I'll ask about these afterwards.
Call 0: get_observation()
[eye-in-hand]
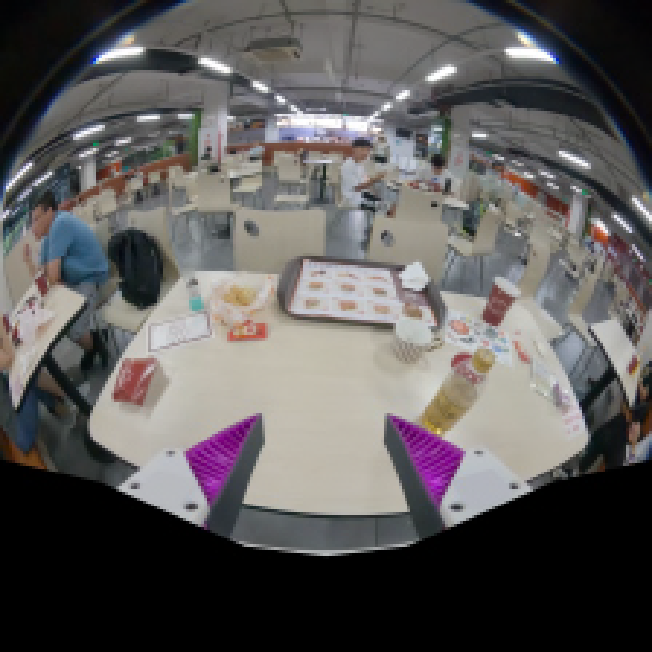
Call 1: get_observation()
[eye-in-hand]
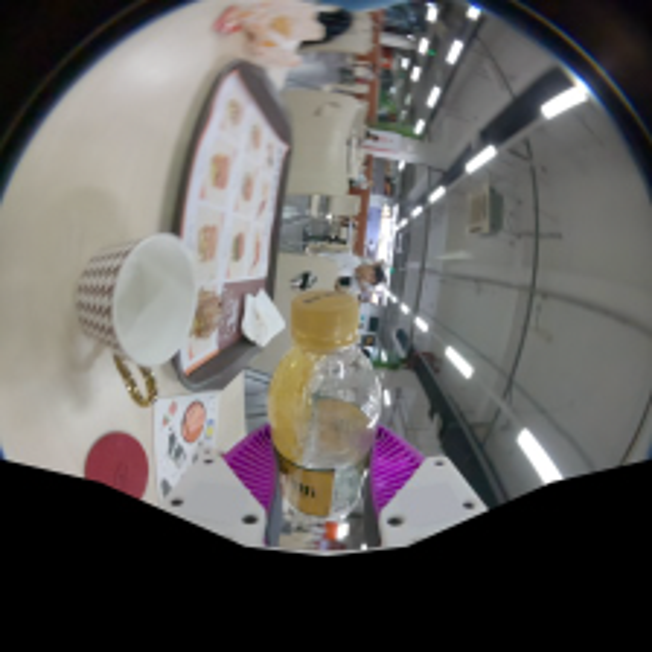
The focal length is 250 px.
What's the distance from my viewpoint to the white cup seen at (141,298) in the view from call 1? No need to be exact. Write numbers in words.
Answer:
twelve centimetres
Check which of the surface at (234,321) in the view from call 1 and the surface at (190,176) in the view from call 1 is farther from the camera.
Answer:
the surface at (234,321) in the view from call 1
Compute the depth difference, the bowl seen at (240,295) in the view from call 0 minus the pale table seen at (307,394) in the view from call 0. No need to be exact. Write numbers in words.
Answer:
fifteen centimetres
